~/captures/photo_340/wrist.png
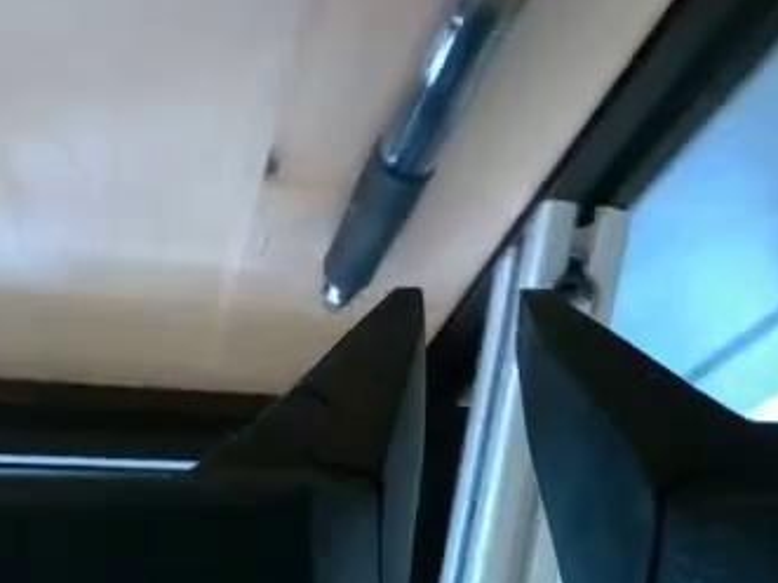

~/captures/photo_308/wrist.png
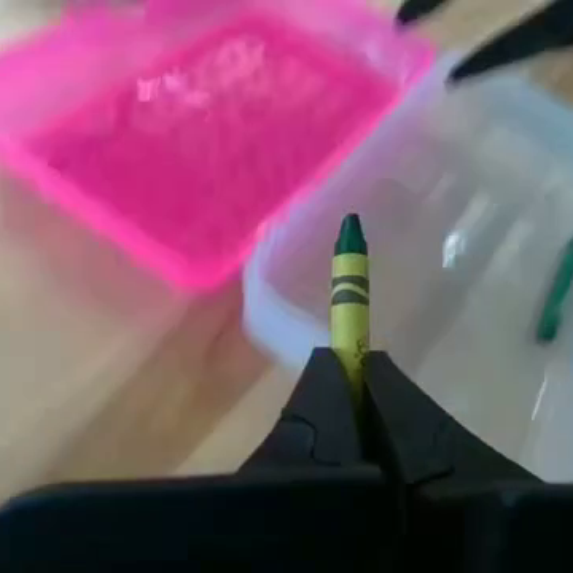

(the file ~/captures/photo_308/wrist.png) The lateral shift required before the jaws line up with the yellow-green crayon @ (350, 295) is 0.003 m left.
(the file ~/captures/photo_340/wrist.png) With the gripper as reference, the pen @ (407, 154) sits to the left.
